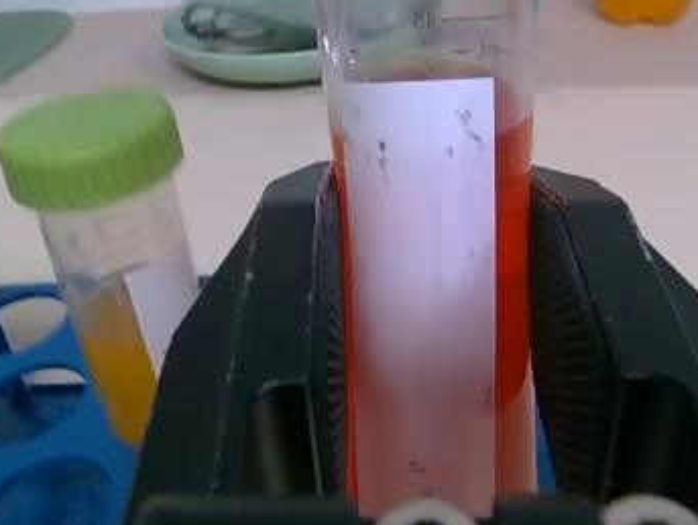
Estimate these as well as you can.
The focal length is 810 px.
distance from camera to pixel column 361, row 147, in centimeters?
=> 9.0cm.
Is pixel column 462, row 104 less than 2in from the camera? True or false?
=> False.
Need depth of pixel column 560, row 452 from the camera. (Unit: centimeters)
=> 8.2cm.
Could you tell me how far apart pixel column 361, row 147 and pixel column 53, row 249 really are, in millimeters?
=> 90mm.
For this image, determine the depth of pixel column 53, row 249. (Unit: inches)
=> 6.2in.
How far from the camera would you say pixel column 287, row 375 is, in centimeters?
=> 6.7cm.
